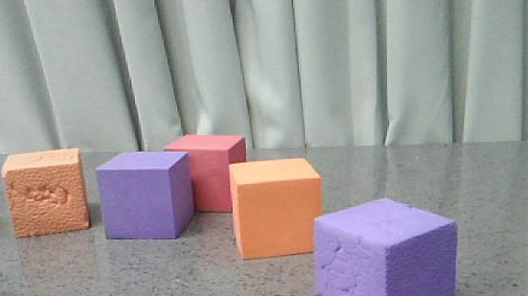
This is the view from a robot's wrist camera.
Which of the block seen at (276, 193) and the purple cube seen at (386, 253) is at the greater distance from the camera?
block

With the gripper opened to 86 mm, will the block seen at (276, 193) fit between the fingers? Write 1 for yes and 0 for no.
1

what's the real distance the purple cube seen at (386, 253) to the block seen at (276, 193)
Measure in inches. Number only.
5.5

